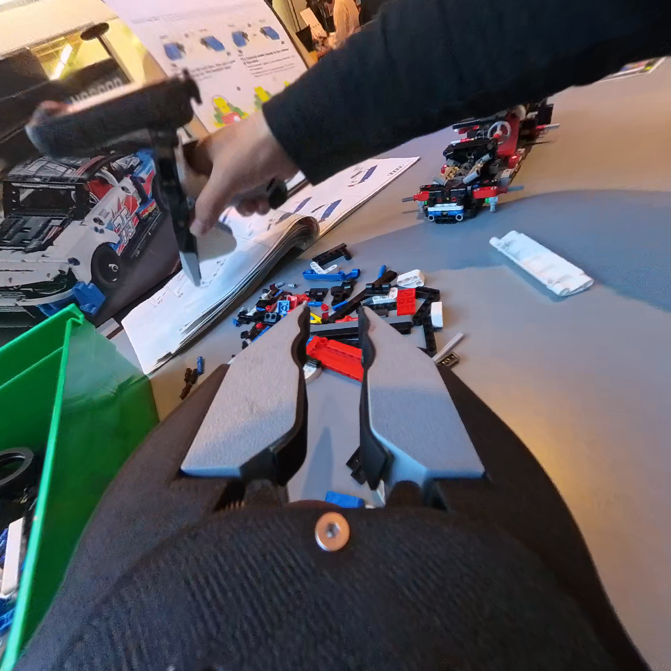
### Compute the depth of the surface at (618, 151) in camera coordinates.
Approximately 0.306 metres

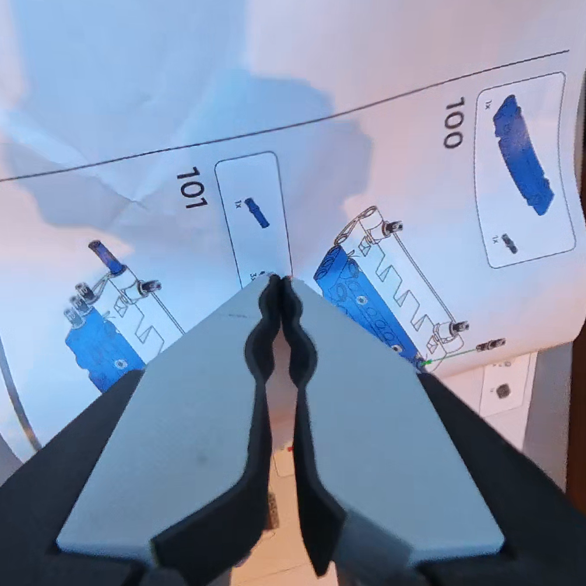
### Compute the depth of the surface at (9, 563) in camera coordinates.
Approximately 0.058 metres

